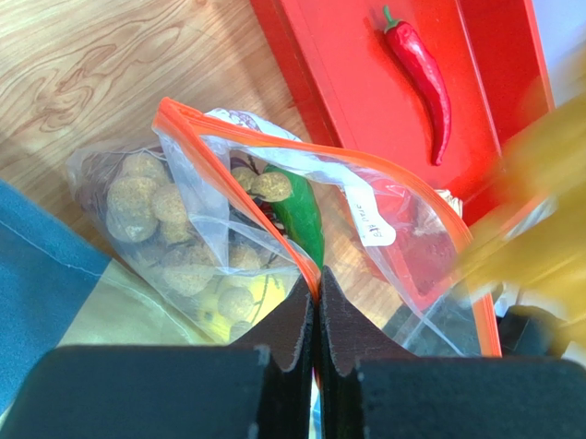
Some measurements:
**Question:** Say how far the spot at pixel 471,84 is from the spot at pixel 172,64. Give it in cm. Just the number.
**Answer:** 35.5

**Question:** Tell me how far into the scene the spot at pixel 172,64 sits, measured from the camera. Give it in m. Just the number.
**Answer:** 0.328

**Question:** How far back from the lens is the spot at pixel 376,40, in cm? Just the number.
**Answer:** 41.2

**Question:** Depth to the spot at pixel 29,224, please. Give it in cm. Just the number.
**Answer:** 23.8

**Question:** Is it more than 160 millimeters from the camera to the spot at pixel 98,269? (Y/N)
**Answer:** Y

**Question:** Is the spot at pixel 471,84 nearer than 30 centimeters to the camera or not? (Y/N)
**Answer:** N

